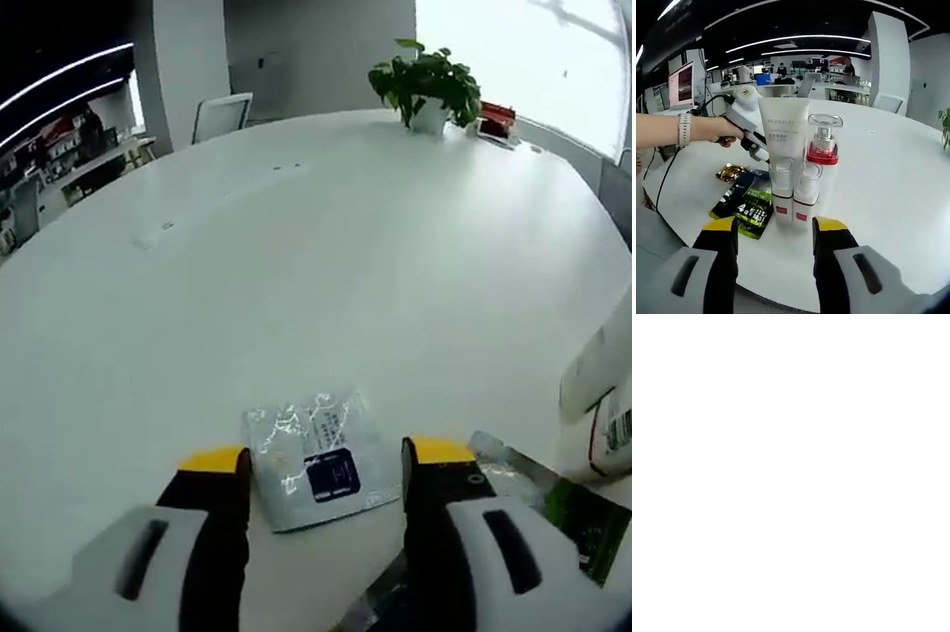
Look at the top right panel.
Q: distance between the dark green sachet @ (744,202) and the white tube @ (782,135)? 6.4 in
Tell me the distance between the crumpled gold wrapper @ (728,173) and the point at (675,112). 20.9 in
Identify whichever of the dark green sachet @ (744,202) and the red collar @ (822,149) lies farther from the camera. The dark green sachet
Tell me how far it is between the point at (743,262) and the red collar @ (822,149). 7.6 in
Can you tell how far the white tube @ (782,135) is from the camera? 6.2 in
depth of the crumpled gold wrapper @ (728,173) 12.7 in
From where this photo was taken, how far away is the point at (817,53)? 176.5 in
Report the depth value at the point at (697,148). 17.1 in
